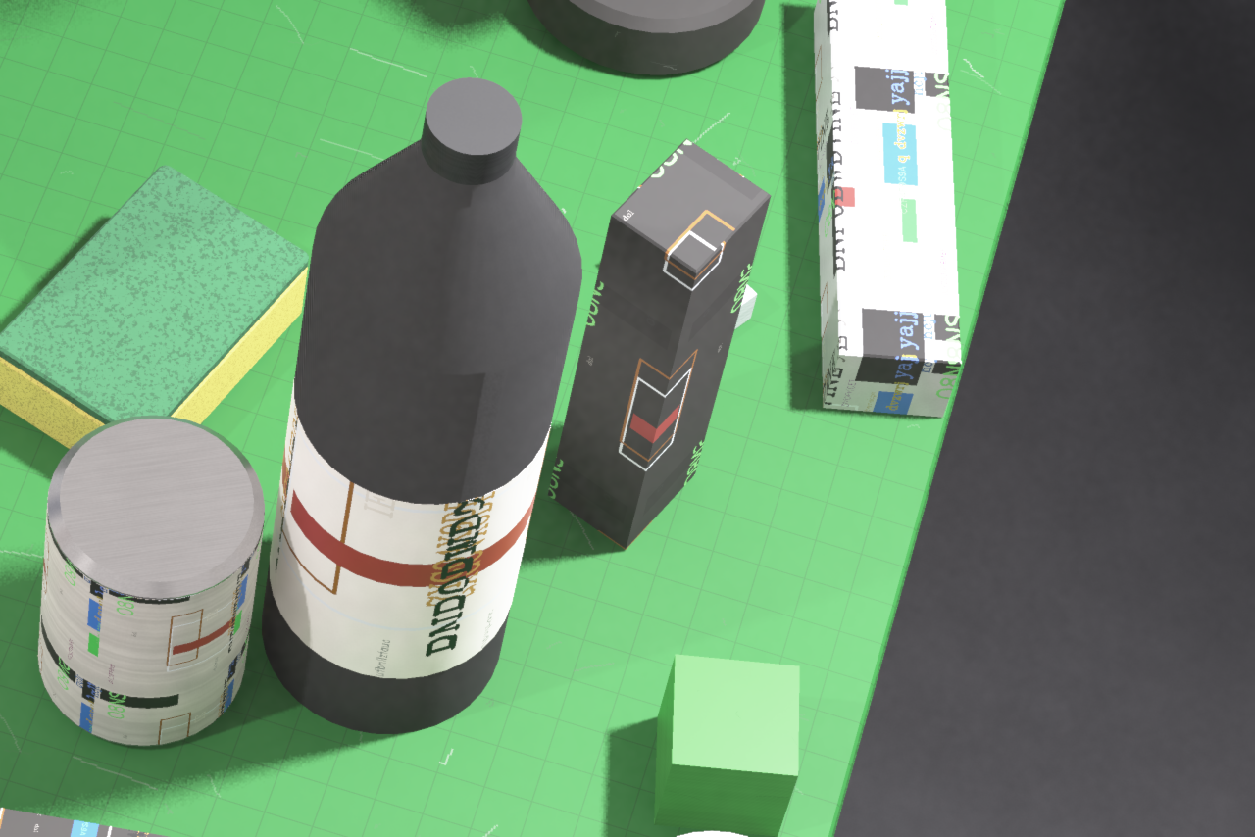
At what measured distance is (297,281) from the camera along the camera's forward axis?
1745 mm

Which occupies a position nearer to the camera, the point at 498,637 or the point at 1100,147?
the point at 498,637

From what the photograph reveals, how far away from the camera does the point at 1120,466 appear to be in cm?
281.6

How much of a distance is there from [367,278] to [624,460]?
0.235m

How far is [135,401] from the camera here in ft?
5.567

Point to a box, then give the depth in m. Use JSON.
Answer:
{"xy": [885, 207], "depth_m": 1.791}

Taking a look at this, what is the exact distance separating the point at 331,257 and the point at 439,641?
0.190 m

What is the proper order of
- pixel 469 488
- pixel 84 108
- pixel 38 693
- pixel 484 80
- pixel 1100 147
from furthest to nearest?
pixel 1100 147 → pixel 84 108 → pixel 38 693 → pixel 469 488 → pixel 484 80

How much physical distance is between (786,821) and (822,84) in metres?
0.326

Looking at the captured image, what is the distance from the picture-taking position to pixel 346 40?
1.849m

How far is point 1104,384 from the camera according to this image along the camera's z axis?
9.343 ft

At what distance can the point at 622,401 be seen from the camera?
5.471ft

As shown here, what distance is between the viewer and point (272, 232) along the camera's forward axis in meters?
1.746

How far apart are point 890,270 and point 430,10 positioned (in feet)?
0.741

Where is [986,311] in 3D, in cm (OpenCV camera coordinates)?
(22.1, -6.6, 286.6)

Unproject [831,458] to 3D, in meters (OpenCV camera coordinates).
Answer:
(0.078, 0.015, 1.770)

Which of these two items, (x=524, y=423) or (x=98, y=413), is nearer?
(x=524, y=423)

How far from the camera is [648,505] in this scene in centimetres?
172.3
